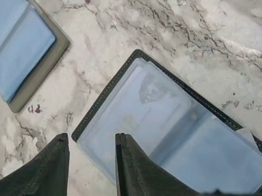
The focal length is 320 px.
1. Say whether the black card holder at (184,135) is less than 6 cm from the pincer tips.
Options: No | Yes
No
